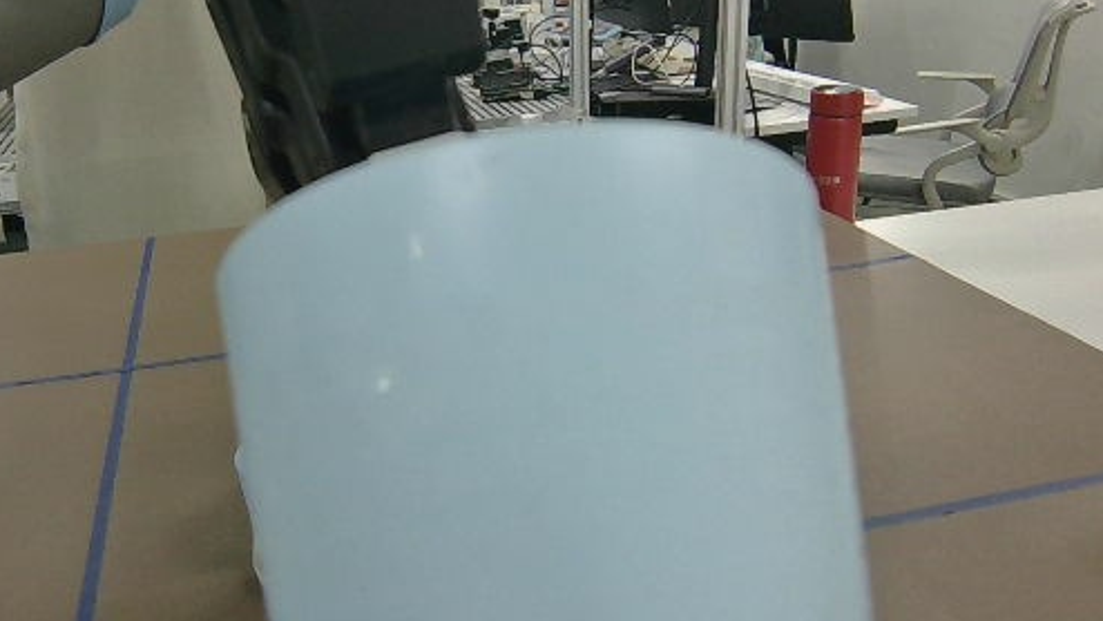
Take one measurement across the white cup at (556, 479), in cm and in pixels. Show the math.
True size ~ 9.2 cm
Edges: (252, 515), (849, 446)
Size in the image = sqrt((849 - 252)**2 + (515 - 446)**2) = 601 px
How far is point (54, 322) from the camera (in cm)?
105.5
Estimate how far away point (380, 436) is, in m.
0.142
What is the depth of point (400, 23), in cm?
19.2
